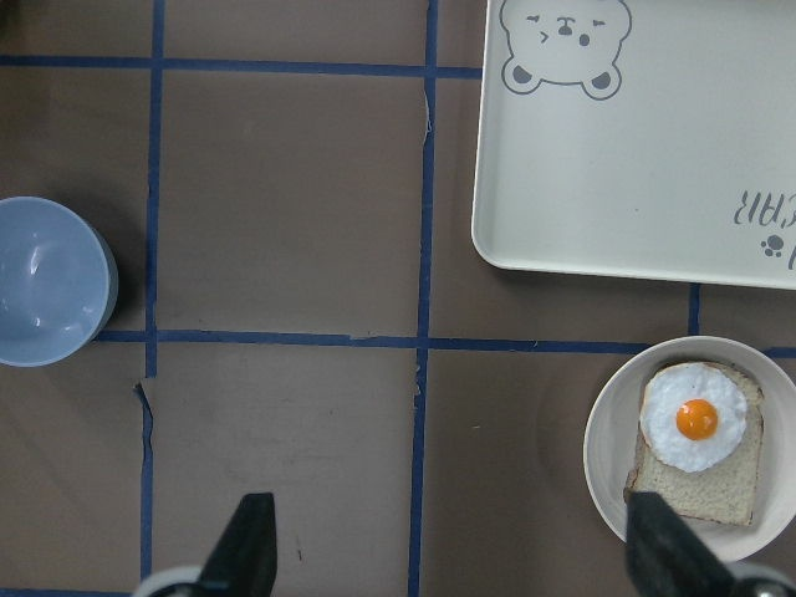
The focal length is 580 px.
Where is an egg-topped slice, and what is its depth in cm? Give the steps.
Position in the image: (694, 407)
Endpoints: (663, 369), (721, 459)
Size in pixels = sqrt((721 - 663)^2 + (459 - 369)^2) = 107 px
True size ≈ 9.1 cm
Distance from the camera = focal length * true size / size in pixels = 580 * 9.1 / 107 = 49.3 cm
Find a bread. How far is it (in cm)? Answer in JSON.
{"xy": [717, 494], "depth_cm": 49.5}
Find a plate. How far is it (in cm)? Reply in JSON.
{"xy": [610, 442], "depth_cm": 50.4}
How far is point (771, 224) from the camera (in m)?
0.508
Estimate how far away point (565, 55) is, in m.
0.504
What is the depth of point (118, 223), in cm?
50.8
